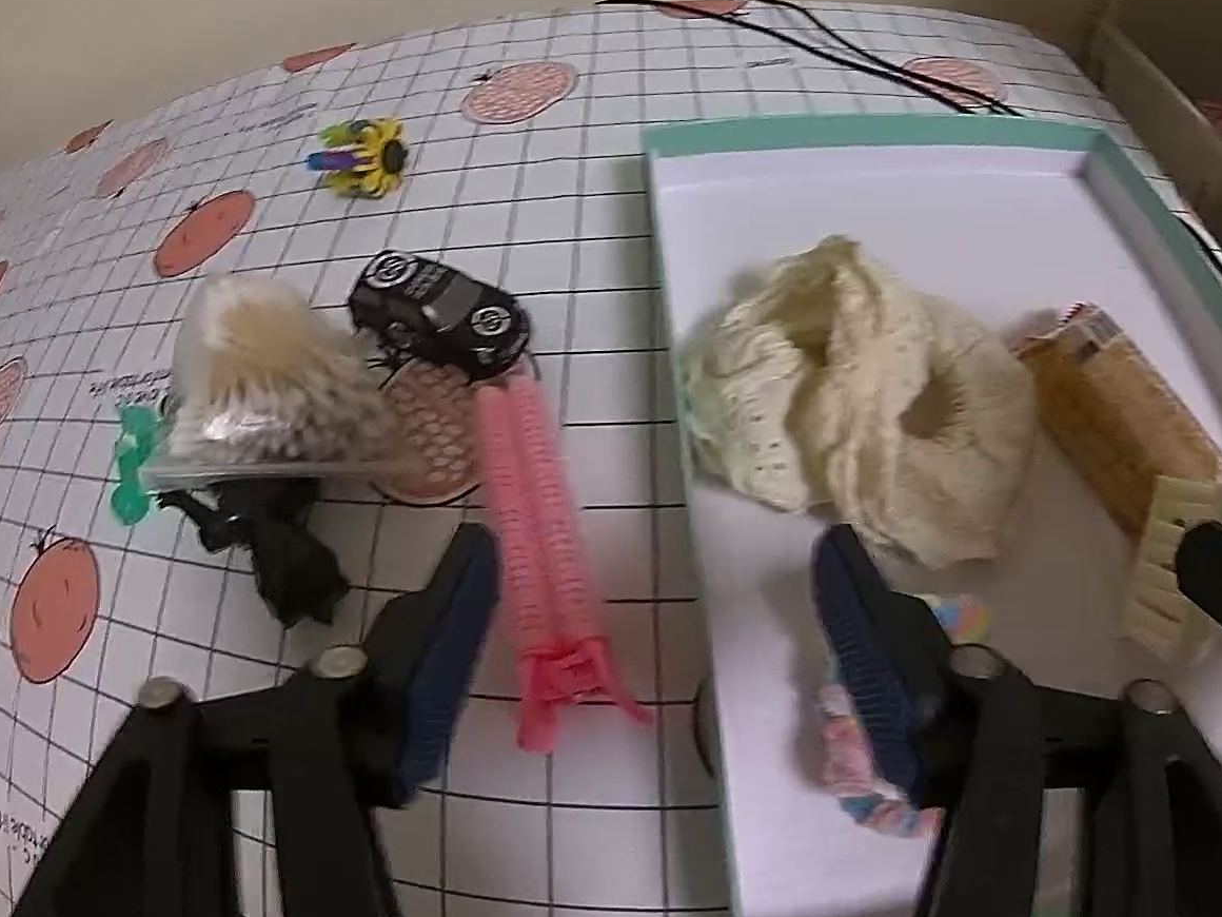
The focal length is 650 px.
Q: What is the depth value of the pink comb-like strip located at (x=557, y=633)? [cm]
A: 14.7
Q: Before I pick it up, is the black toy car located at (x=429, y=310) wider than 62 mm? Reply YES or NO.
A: NO
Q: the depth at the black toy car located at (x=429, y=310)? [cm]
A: 20.7
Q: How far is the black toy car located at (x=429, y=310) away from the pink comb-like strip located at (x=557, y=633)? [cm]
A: 11.5
